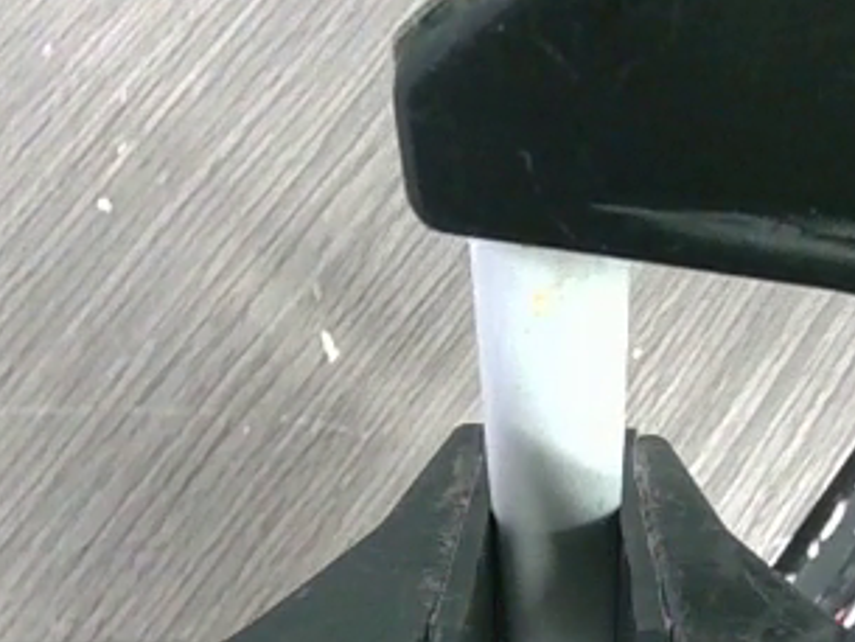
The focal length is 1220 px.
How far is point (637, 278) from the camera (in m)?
0.290
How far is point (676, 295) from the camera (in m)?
0.291
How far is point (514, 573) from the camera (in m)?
0.116
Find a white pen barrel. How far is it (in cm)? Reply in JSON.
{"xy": [553, 298], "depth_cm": 9.2}
